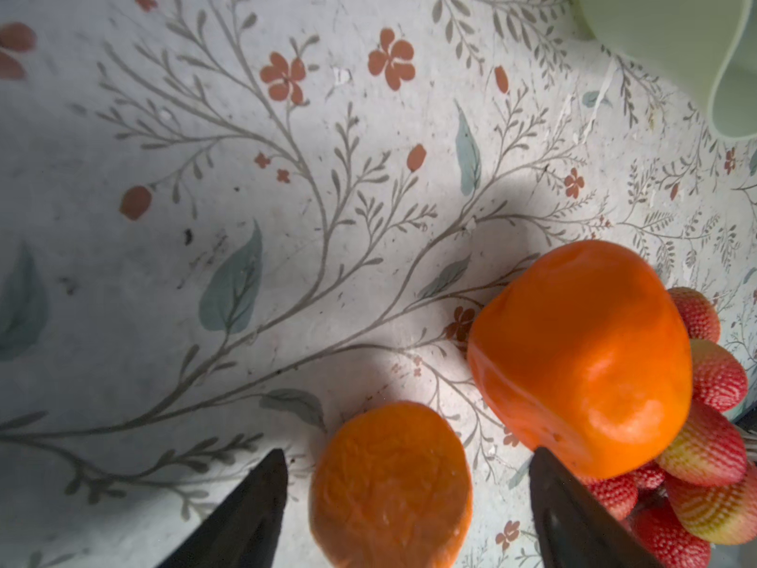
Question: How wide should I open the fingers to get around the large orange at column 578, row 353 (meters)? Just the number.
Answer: 0.067

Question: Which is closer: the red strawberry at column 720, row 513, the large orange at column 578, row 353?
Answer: large orange

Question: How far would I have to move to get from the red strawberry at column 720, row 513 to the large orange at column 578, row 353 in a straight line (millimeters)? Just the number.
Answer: 138

